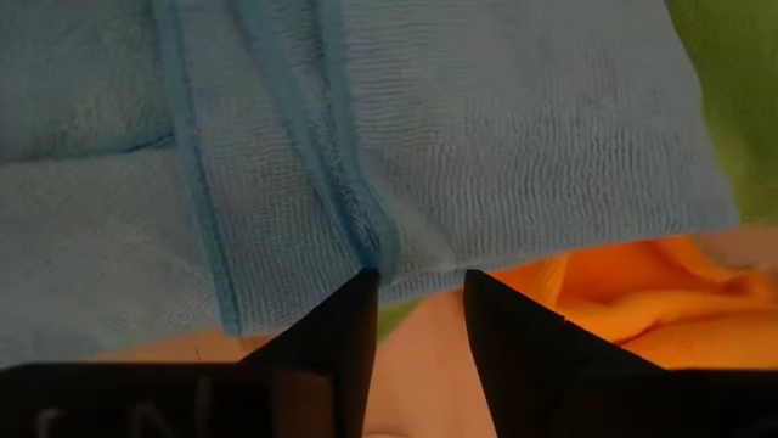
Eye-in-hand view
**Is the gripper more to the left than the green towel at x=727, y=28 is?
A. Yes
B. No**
A.

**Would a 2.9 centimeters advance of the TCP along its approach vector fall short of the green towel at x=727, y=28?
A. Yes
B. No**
A.

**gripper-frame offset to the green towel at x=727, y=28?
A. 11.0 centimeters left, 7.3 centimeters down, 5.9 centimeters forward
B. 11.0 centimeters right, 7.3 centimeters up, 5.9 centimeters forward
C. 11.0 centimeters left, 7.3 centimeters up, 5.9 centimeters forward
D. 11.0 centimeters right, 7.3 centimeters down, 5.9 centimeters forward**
B.

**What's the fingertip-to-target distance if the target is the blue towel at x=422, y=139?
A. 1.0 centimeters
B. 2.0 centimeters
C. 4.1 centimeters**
C.

